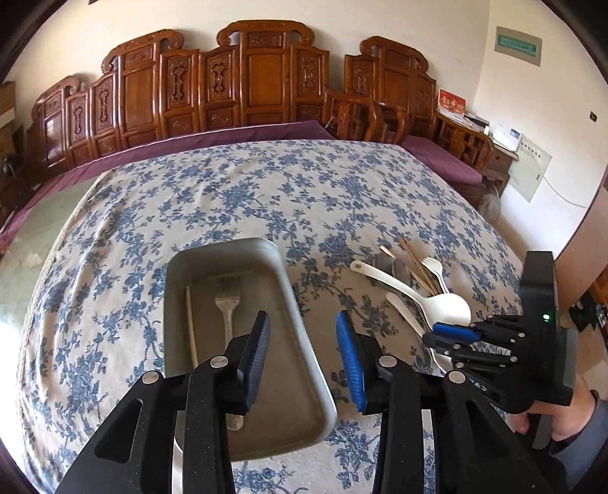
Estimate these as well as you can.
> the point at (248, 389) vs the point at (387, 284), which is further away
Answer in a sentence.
It's the point at (387, 284).
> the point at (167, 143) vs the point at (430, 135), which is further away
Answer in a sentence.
It's the point at (430, 135).
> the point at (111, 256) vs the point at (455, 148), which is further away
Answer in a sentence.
It's the point at (455, 148).
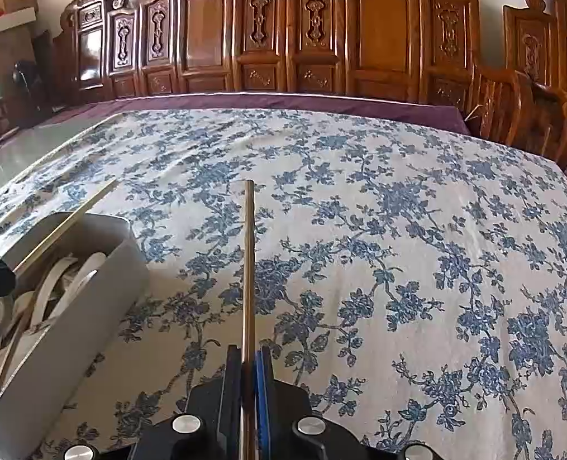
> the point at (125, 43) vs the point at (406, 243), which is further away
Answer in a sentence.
It's the point at (125, 43).
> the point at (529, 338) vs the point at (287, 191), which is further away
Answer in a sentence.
It's the point at (287, 191).
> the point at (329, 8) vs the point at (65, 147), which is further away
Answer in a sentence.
It's the point at (329, 8).
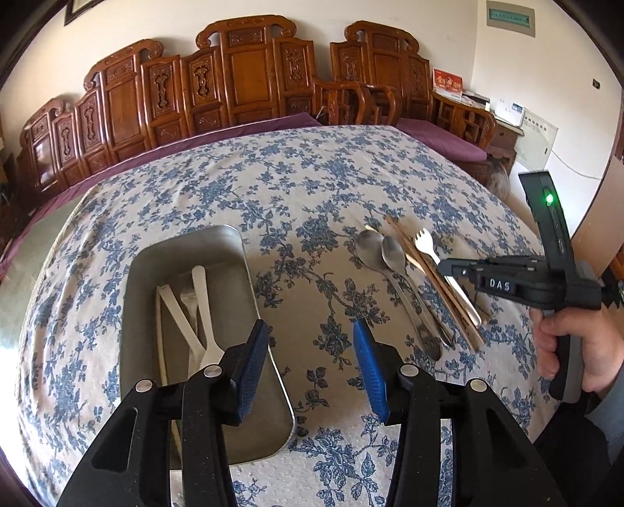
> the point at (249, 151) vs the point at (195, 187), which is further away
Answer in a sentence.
It's the point at (249, 151).
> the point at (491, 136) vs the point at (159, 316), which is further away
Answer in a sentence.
It's the point at (491, 136).
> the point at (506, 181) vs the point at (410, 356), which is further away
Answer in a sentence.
It's the point at (506, 181).
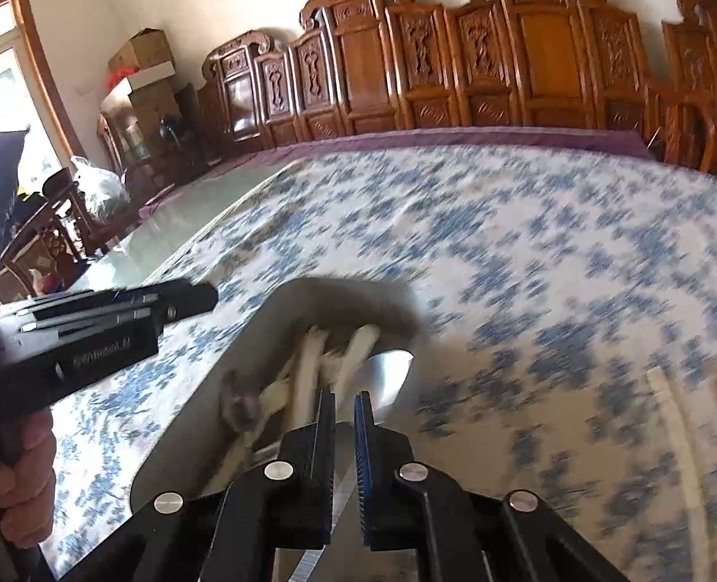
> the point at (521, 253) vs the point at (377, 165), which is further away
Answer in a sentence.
It's the point at (377, 165).
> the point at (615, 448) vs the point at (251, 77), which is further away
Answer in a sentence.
It's the point at (251, 77).
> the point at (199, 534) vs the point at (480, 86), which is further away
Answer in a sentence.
It's the point at (480, 86).
